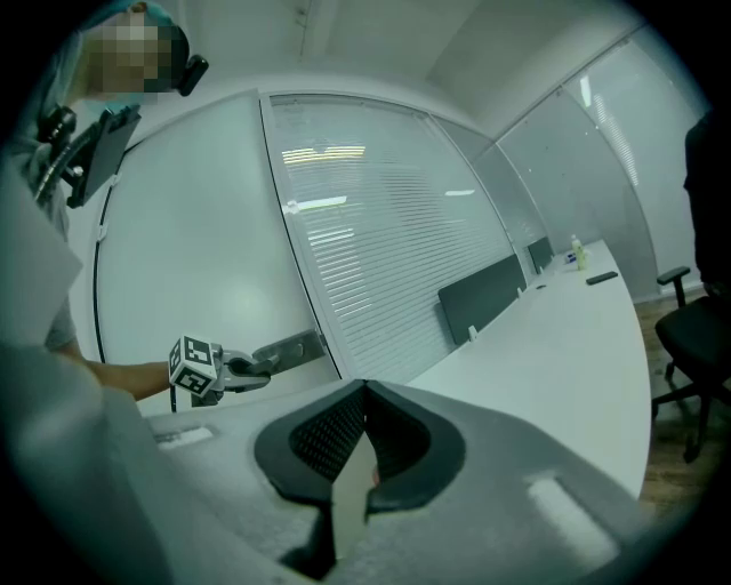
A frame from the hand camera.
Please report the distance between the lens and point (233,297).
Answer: I'd say 429 mm.
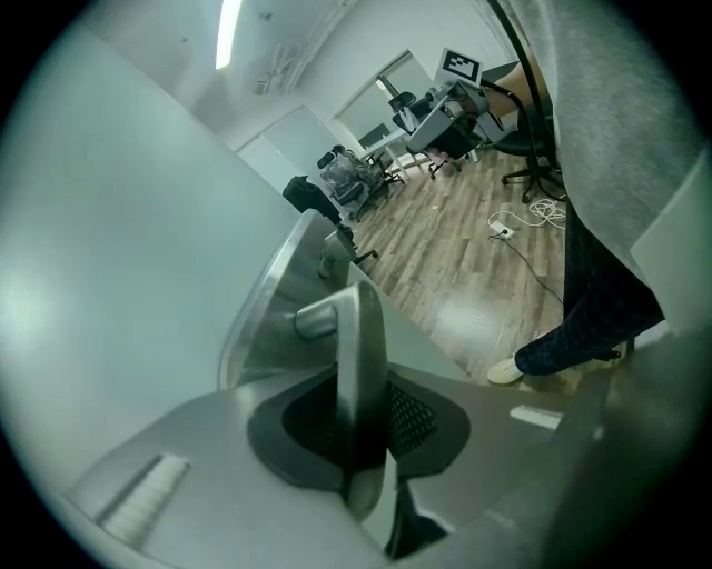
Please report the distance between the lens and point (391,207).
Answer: I'd say 2240 mm.
